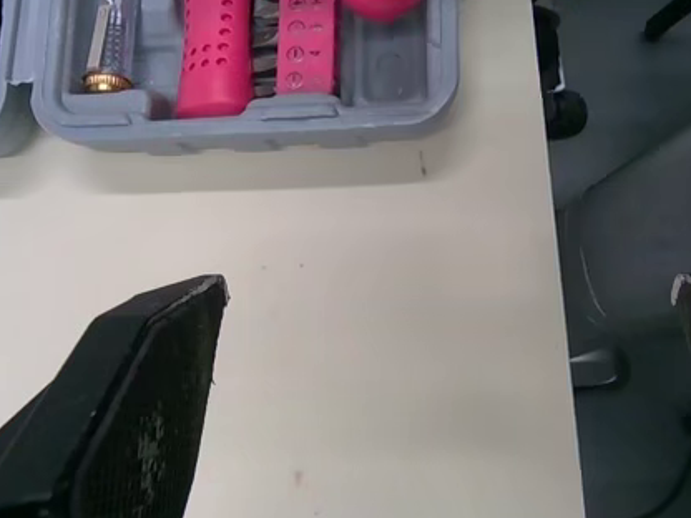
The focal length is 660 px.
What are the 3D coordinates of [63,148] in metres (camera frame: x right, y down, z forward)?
(-0.085, -0.034, 0.202)

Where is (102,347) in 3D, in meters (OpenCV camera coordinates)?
(-0.026, 0.010, 0.073)

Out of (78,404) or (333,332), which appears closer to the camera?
(78,404)

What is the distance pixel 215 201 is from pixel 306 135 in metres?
0.035

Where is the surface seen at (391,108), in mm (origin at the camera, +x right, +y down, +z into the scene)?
(12, -39, 170)

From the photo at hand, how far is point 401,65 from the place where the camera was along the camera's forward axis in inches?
7.34

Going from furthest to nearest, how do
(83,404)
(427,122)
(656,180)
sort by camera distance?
(656,180) > (427,122) > (83,404)

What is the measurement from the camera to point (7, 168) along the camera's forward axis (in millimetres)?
203

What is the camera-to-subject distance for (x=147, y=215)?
0.194m

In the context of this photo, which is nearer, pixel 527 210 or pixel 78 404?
pixel 78 404

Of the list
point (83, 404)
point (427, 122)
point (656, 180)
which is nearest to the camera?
point (83, 404)

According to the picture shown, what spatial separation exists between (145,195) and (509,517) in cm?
13.5

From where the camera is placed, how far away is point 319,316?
0.181 meters

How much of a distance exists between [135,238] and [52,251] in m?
0.025

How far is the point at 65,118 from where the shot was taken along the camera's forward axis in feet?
0.597

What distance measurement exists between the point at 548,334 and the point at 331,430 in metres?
0.064

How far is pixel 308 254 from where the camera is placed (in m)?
0.184

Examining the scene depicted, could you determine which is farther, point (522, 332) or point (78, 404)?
point (522, 332)

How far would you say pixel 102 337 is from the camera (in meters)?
0.075

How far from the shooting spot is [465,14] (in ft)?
0.623

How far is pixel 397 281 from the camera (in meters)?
0.180

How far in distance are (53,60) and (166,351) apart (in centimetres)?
14.3

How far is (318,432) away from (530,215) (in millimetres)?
83
